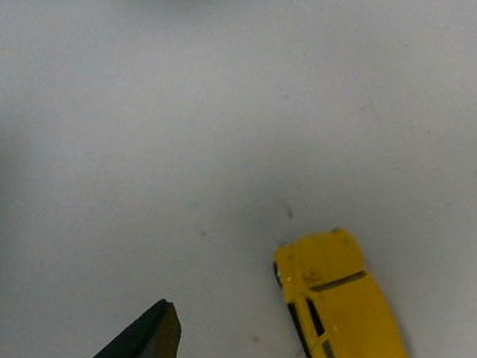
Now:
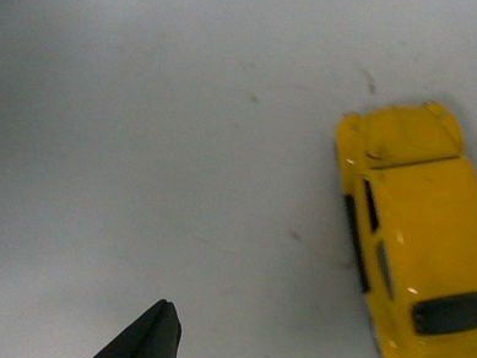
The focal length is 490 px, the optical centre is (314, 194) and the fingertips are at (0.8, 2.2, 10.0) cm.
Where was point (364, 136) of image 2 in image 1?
[299, 262]
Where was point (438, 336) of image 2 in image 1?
out of view
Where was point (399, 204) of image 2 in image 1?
[334, 313]
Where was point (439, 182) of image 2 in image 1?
[357, 294]
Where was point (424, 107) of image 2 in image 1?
[334, 233]
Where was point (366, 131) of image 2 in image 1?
[299, 258]
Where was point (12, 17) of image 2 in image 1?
out of view
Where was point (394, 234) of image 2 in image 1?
[336, 336]
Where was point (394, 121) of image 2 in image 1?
[316, 249]
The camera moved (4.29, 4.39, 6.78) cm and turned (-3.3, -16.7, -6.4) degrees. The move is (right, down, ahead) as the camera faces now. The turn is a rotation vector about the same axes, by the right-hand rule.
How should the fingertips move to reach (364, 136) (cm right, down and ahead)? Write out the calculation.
Match in image 1: (299, 262)
Lens distortion: small
Without the rotation = (299, 262) rotated by (3.3, 16.7, 6.4) degrees = (438, 241)
Shift in y = 241 − 136 = 105 px
Pixels from centre = 241 − 194 = 47 px
Depth = (focal length × move down − pixels from centre × move ahead) ÷ shift = (490 × 4.39 − 47 × 6.78) ÷ 105 = (2151.1 − 318.66) ÷ 105 = 1832.44 ÷ 105 = 17.5 cm
Right of the camera = (x − centre x) × depth ÷ focal length = (364 − 314) × 17.5 ÷ 490 = 1.8 cm
Down from the camera = (y − centre y) × depth ÷ focal length = (136 − 194) × 17.5 ÷ 490 = -2.1 cm
Offset = (right, down, depth) − fingertips = (1.8, -2.1, 17.5) − (0.8, 2.2, 10.0) = (1.0, -4.3, 7.5) cm
Would closing now pinch that exact spot? no
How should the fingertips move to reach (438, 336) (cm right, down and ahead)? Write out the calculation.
Match in image 1: out of view, so can't triangulate
Estimated depth ≈ 14.1 cm
Right of the camera = (x − centre x) × depth ÷ focal length = (438 − 314) × 14.1 ÷ 490 = 3.6 cm
Down from the camera = (y − centre y) × depth ÷ focal length = (336 − 194) × 14.1 ÷ 490 = 4.1 cm
Offset = (right, down, depth) − fingertips = (3.6, 4.1, 14.1) − (0.8, 2.2, 10.0) = (2.8, 1.9, 4.1) cm
Would closing now pinch that exact spot? no
